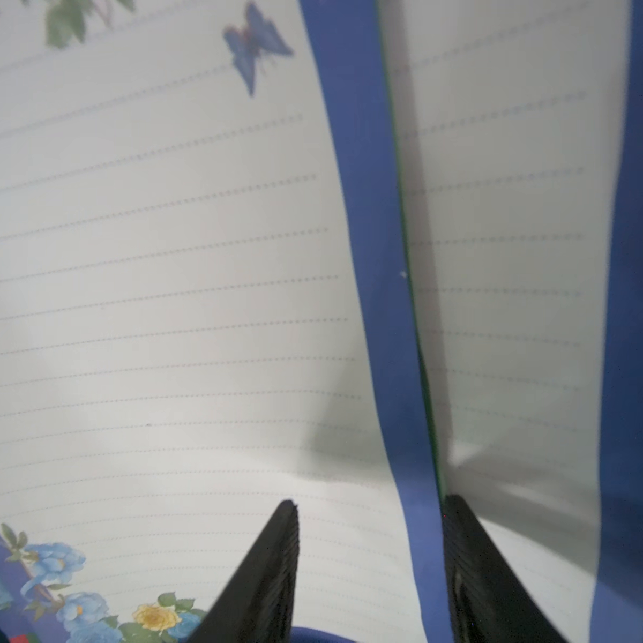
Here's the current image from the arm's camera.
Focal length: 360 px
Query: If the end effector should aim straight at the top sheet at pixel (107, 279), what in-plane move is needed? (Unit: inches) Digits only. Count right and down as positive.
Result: [-2.5, -2.2]
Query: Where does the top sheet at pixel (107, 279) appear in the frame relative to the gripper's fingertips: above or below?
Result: above
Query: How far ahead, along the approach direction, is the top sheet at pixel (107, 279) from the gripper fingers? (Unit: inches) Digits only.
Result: 0.7
